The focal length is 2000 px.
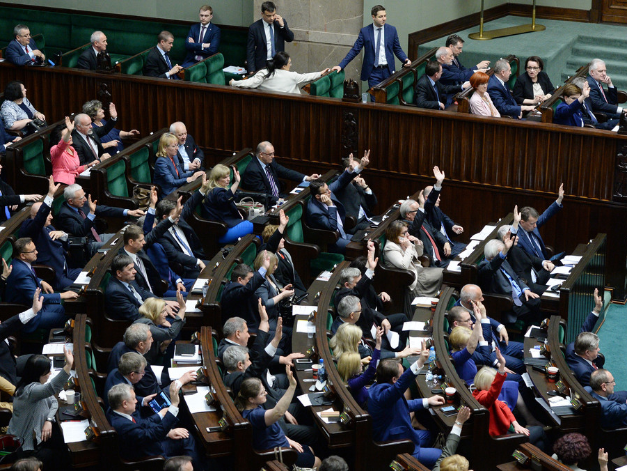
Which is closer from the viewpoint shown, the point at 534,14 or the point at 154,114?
the point at 154,114

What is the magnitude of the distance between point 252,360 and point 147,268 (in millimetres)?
2868

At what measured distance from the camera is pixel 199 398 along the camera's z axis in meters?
11.9

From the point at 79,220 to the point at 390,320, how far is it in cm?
270

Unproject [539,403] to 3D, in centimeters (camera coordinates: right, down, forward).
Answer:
(146, 108, 1292)

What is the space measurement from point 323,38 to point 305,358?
10.4m

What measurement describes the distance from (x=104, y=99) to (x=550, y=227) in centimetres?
529

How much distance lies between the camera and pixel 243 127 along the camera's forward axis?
20451 mm

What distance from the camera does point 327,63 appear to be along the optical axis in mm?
23266

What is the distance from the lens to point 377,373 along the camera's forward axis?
38.9 ft

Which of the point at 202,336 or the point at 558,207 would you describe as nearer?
the point at 202,336

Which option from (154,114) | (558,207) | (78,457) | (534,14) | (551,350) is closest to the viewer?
(78,457)

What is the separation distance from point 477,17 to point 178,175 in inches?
340

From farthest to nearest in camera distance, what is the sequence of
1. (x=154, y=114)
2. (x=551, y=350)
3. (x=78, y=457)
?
1. (x=154, y=114)
2. (x=551, y=350)
3. (x=78, y=457)

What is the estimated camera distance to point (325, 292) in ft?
46.9

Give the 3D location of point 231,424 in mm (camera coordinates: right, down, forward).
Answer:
(-452, 1040, 11030)

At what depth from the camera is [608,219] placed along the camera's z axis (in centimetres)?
1792

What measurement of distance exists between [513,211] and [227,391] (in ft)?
24.2

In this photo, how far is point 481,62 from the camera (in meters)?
21.2

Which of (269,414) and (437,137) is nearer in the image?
(269,414)

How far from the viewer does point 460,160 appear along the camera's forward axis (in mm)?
18989

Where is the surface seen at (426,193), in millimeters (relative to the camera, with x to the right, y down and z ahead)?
(1021, -379, 18035)

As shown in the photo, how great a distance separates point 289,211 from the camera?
16.7m
